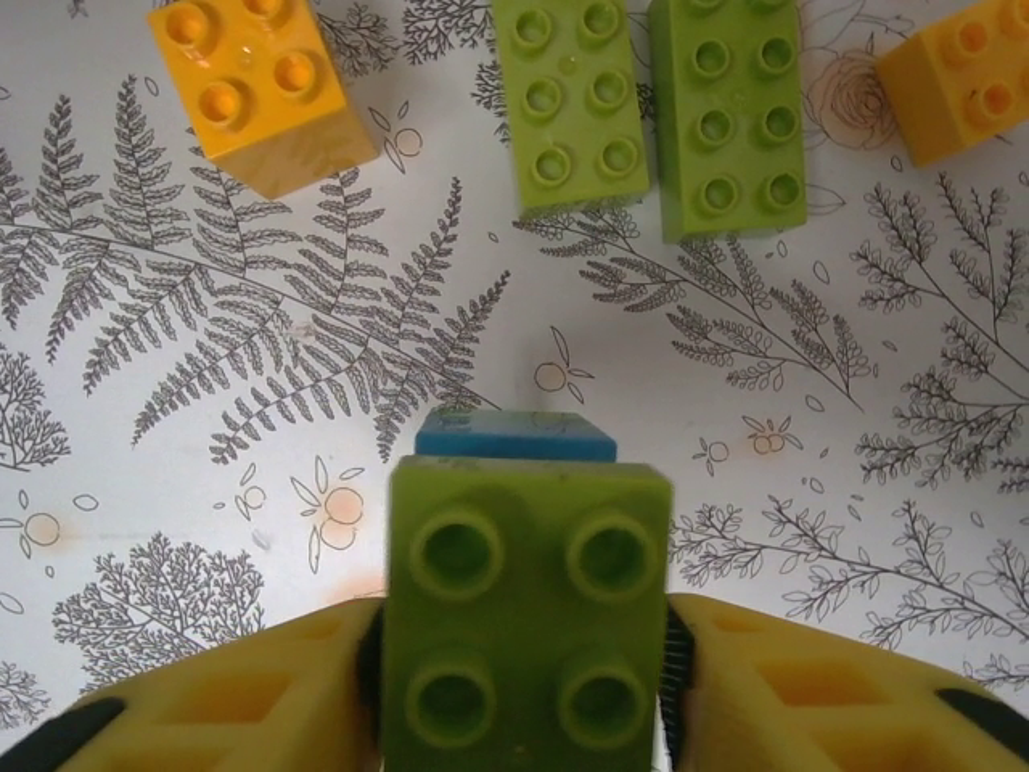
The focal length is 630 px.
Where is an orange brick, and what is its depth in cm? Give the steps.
Position in the image: (274, 116)
Opposite edges: (188, 117), (329, 56)
Span in pixels = √((329 - 188)² + (117 - 56)²) = 154 px
Physical span ≈ 3.1 cm
Depth = focal length × physical span / span in pixels = 630 × 3.1 / 154 = 12.7 cm
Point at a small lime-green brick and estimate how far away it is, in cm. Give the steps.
Position in the image: (566, 49)
Opposite edges: (507, 109), (636, 91)
Span in pixels = √((636 - 507)² + (109 - 91)²) = 130 px
Physical span ≈ 3.1 cm
Depth = focal length × physical span / span in pixels = 630 × 3.1 / 130 = 15.0 cm
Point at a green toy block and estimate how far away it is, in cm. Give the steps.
Position in the image: (523, 626)
Opposite edges: (384, 612), (664, 623)
Span in pixels = √((664 - 384)² + (623 - 612)²) = 280 px
Physical span ≈ 3.2 cm
Depth = focal length × physical span / span in pixels = 630 × 3.2 / 280 = 7.2 cm
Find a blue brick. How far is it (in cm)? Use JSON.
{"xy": [452, 433], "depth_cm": 9.2}
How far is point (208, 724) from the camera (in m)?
0.060
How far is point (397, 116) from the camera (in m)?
0.166
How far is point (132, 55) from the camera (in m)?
0.162
